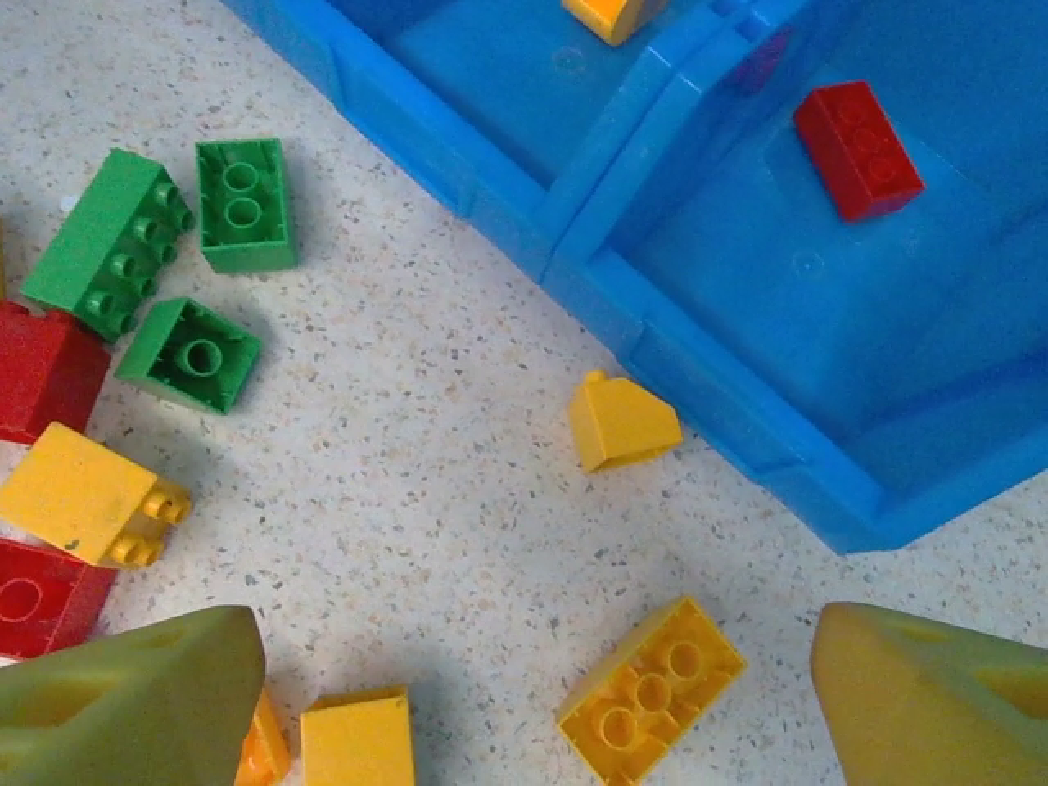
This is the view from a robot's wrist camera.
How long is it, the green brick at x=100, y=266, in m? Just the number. 0.062
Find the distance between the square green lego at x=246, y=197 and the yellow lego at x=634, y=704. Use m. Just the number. 0.234
